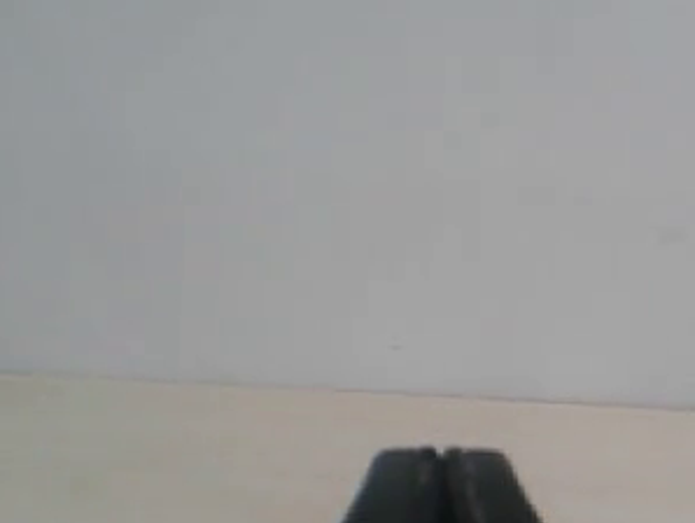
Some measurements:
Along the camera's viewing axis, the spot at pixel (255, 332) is 0.77 meters out.
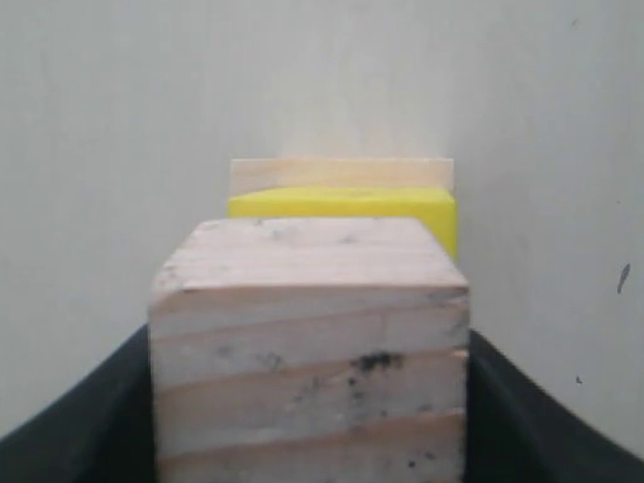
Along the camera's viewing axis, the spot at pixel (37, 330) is 0.33 meters out.
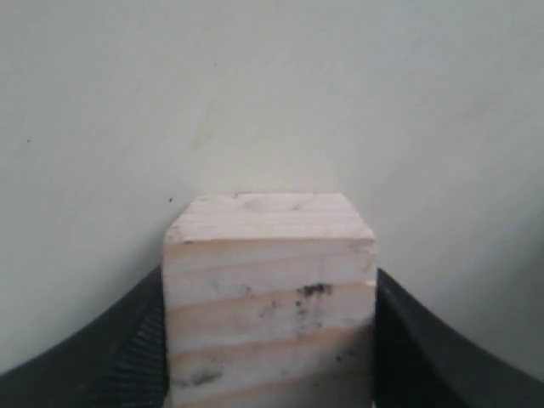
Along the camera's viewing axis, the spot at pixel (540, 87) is 0.13 meters out.
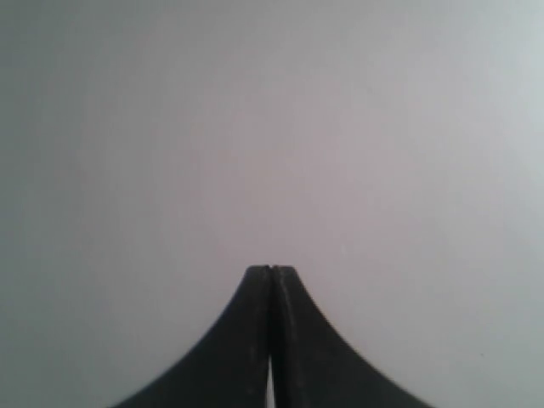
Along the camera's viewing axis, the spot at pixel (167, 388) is 0.06 meters out.
